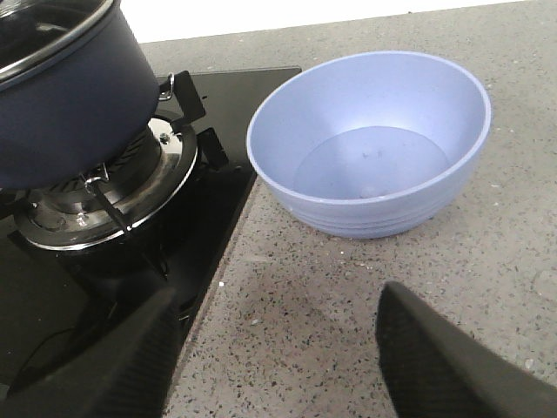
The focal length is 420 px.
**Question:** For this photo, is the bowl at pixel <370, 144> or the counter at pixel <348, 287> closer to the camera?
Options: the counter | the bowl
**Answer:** the counter

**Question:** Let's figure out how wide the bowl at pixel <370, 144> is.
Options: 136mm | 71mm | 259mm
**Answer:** 136mm

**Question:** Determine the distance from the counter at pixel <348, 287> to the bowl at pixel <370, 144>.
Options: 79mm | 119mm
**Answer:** 119mm

